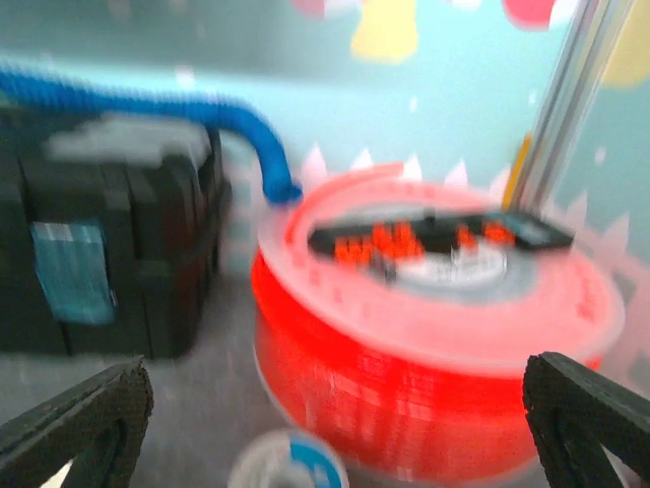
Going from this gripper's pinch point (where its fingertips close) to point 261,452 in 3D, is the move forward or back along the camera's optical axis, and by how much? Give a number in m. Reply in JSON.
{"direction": "forward", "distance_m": 0.129}

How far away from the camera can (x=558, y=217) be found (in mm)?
462

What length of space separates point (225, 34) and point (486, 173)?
345 mm

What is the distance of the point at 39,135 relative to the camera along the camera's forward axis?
0.992ft

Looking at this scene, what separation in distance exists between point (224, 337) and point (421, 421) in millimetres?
215

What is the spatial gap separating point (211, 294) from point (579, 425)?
41.4 centimetres

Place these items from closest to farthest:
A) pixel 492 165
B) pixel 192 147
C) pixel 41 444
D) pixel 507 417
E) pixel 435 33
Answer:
pixel 41 444 < pixel 507 417 < pixel 192 147 < pixel 435 33 < pixel 492 165

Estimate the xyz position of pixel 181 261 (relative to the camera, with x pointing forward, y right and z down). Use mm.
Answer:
(297, -106, 15)

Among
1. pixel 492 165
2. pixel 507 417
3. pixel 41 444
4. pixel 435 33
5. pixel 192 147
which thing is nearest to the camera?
pixel 41 444

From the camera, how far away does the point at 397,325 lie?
24.7cm

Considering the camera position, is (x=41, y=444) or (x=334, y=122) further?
(x=334, y=122)

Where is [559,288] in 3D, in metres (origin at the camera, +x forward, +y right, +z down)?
(0.310, 0.188, 0.036)

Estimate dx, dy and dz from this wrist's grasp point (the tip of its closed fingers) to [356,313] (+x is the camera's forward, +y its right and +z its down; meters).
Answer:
(0.156, 0.021, 0.012)

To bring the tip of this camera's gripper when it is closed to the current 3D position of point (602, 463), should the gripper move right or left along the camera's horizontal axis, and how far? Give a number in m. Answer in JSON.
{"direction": "right", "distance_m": 0.054}

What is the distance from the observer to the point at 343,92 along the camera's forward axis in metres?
0.443

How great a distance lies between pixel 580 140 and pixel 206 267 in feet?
1.411

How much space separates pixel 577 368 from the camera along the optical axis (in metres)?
0.077

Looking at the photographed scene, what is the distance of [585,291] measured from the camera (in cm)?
31.1

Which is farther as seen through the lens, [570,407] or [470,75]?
[470,75]

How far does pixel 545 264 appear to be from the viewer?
34.3 cm

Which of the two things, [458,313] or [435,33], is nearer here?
[458,313]

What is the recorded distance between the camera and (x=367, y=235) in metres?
0.313

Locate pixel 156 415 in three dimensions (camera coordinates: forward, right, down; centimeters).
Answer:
(30.6, -12.9, 13.5)

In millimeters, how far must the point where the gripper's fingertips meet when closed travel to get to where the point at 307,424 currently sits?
226

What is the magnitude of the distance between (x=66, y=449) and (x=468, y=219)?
1.172 ft

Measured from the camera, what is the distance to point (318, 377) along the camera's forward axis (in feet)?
0.879

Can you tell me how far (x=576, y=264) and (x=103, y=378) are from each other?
0.382 metres
